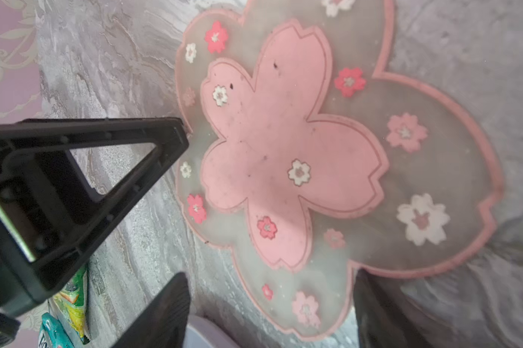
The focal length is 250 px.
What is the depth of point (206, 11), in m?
0.134
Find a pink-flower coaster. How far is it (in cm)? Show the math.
Pixel: (340, 171)
Endpoints: (236, 13), (394, 276)
Apparent size = √((394 - 236)² + (276 - 13)²) = 307 px
True size ≈ 12.1 cm
Distance from the camera = focal length × true size / apparent size = 250 × 12.1 / 307 = 9.9 cm
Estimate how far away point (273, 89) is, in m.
0.111
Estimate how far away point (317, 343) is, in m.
0.112
